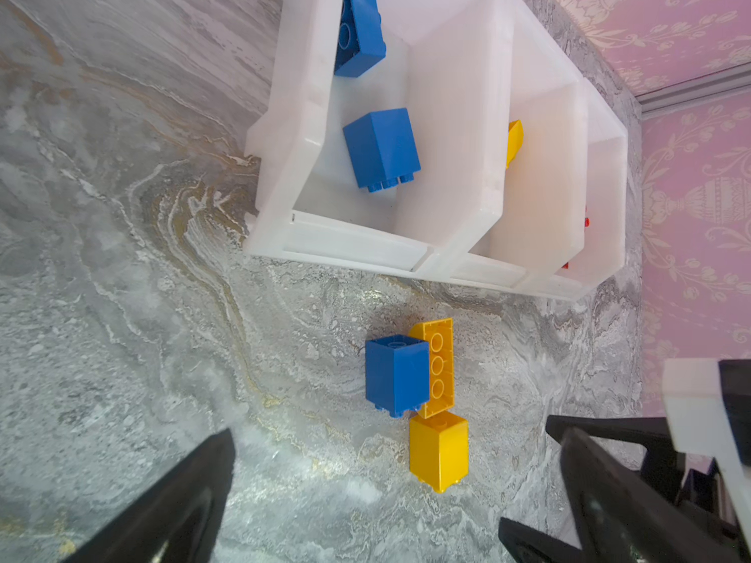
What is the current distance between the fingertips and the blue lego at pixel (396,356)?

roughly 11.9 centimeters

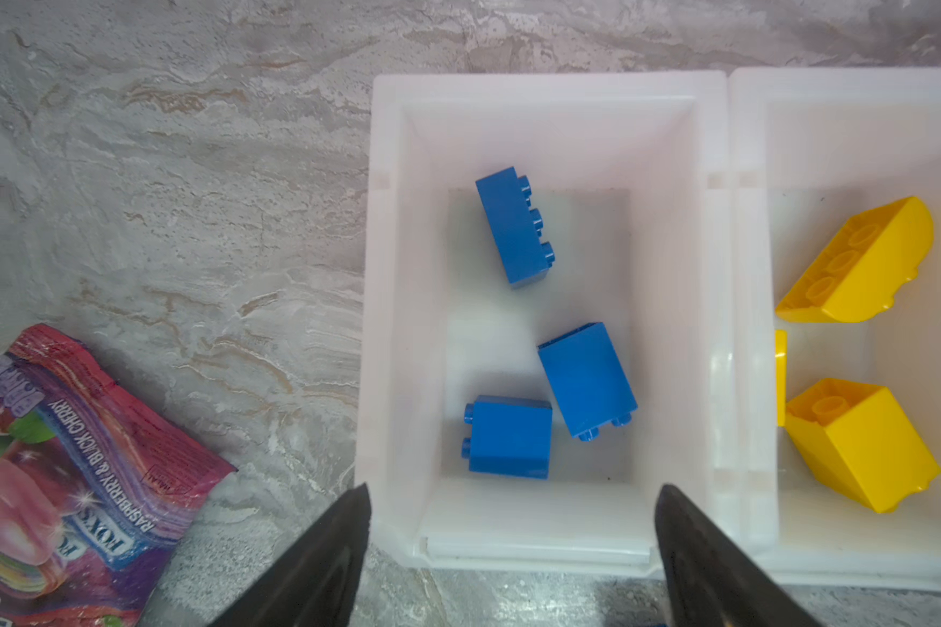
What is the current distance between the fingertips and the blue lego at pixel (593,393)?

roughly 7.2 centimeters

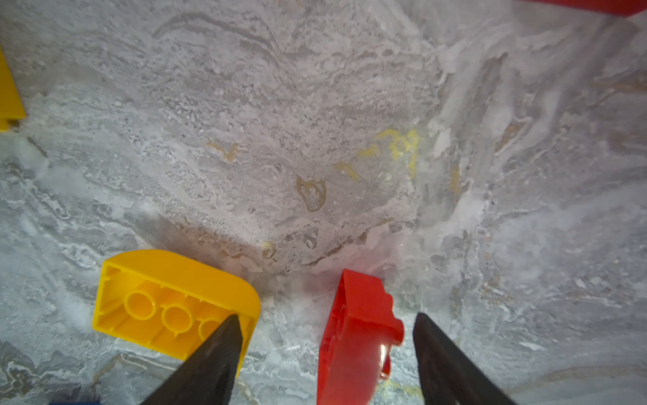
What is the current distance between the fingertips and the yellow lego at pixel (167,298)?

roughly 6.8 centimeters

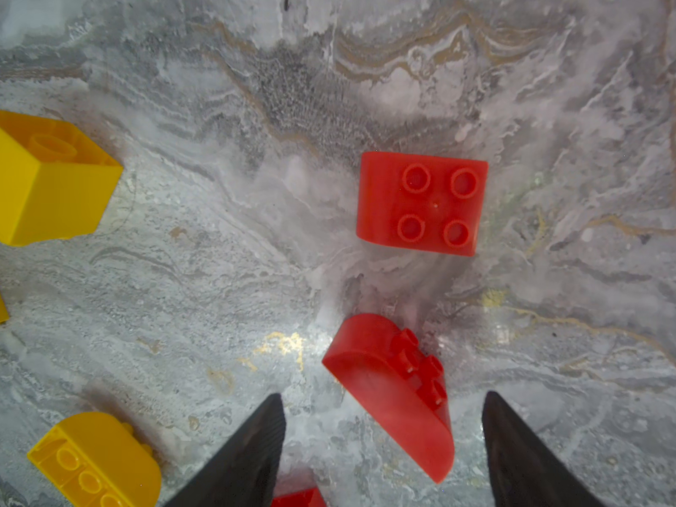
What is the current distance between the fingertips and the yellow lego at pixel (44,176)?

roughly 15.2 centimeters

